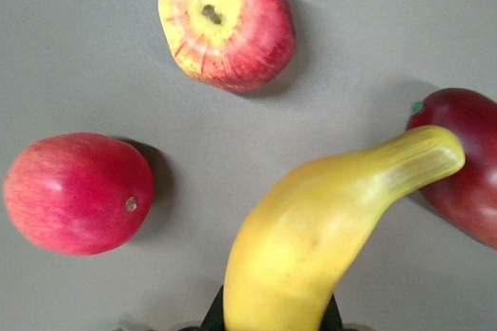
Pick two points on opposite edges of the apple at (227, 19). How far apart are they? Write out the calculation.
Actual span ≈ 6.0 cm
Edges: (167, 39), (285, 0)
Span in pixels = √((285 - 167)² + (39 - 0)²) = 124 px
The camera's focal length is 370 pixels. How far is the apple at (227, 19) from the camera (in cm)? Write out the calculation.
Depth = focal length · actual span / span in pixels = 370 · 6.0 / 124 = 17.9 cm
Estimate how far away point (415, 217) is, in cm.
24.1
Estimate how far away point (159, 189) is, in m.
0.263
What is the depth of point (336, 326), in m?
0.128
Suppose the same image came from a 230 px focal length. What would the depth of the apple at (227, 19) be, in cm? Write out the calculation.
Depth = focal length · actual span / span in pixels = 230 · 6.0 / 124 = 11.1 cm
